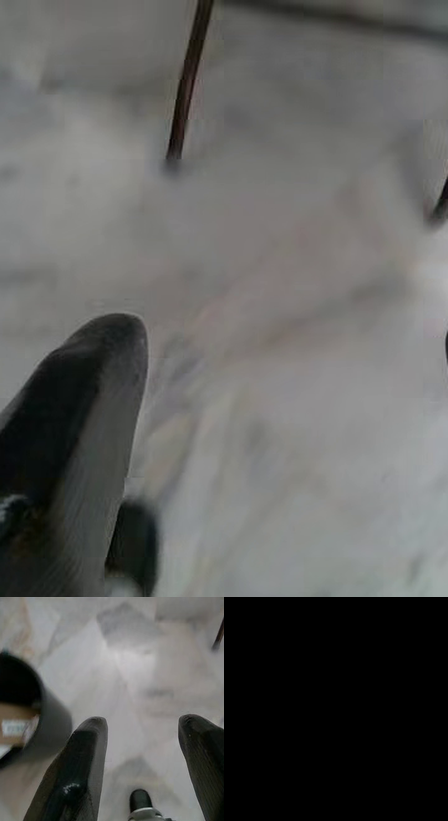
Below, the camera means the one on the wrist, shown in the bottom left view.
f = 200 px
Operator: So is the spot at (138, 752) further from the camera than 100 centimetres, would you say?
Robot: No.
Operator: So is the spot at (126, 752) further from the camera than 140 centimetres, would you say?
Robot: No.
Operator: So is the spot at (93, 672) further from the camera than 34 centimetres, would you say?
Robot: Yes.
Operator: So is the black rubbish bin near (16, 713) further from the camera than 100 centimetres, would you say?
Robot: No.
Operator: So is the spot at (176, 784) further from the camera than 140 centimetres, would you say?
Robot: No.
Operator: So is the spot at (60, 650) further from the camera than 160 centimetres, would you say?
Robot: No.
